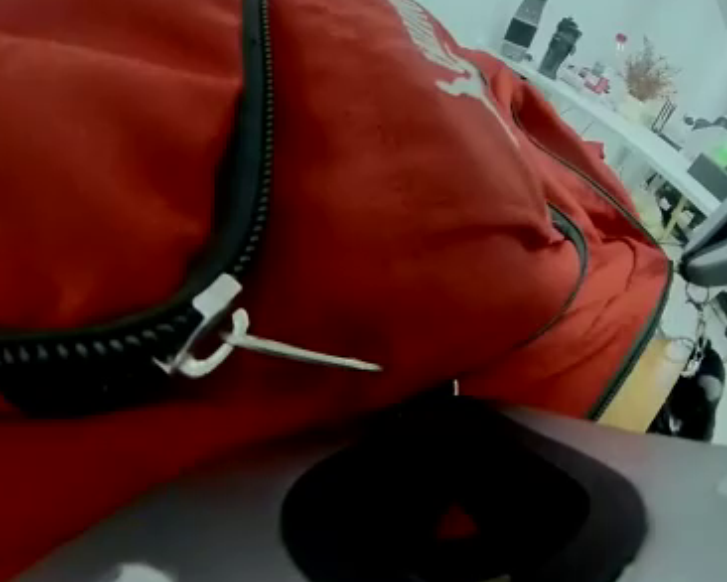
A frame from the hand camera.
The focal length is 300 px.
What's the depth to the point at x=378, y=159? Give it in m. Answer: 0.069
how far is it the point at x=487, y=273 to the point at x=692, y=108
Give it in m. Answer: 2.451
Which is closest to the camera between the point at x=487, y=273 and the point at x=692, y=108? Answer: point at x=487, y=273
Estimate the distance between the camera and the point at x=356, y=368. Give it in m. Answer: 0.086
For this image, is the camera closer to the point at x=505, y=26 or not, when compared with the point at x=346, y=420? Reply YES or NO. Answer: NO
Range to the point at x=245, y=78? Give it in m. Answer: 0.074
